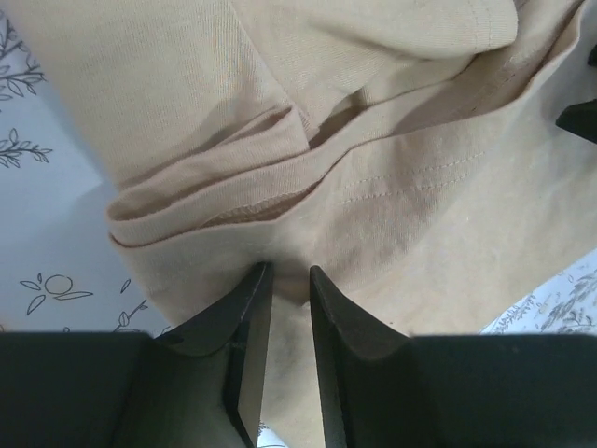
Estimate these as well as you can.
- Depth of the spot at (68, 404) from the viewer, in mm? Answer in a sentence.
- I'd say 30mm.
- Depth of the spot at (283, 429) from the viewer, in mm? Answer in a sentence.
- I'd say 197mm.
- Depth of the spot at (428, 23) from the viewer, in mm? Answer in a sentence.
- I'd say 122mm.
